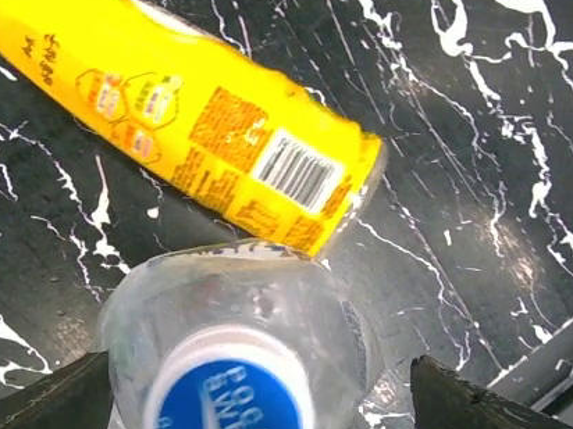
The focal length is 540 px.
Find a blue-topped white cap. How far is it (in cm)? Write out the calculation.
Pixel: (228, 415)
Endpoints: (145, 415), (313, 415)
Span in the image = 313 − 145 = 168 px
Real span ≈ 3.5 cm
Distance = focal length × real span / span in the image = 540 × 3.5 / 168 = 11.2 cm
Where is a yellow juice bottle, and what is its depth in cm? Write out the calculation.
Pixel: (216, 122)
Endpoints: (99, 134), (174, 17)
Span in the image = √((174 − 99)² + (134 − 17)²) = 139 px
Real span ≈ 5.7 cm
Distance = focal length × real span / span in the image = 540 × 5.7 / 139 = 22.1 cm
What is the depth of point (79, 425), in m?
0.124
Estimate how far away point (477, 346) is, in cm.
32.0
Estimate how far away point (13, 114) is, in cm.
26.3
